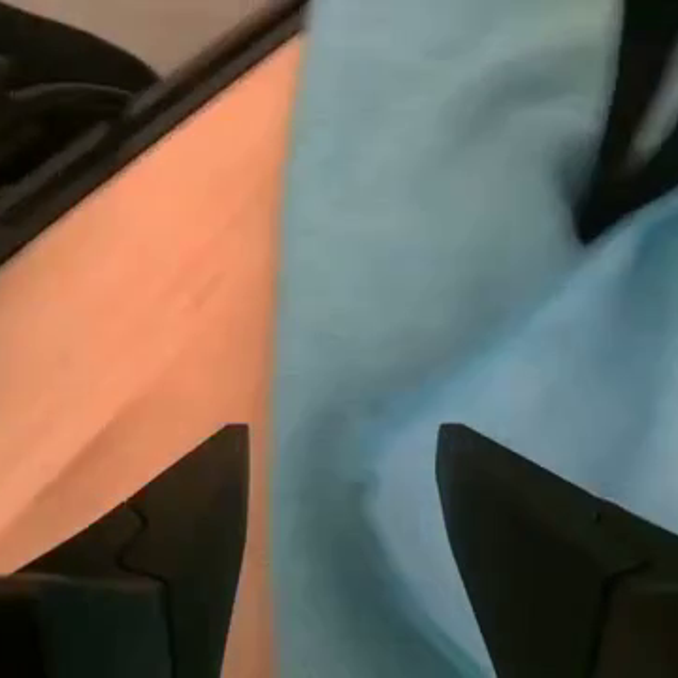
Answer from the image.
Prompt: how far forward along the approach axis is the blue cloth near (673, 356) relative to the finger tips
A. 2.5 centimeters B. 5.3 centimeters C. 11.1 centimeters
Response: B.

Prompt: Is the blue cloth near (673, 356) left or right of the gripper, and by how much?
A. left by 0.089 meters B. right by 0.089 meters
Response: B.

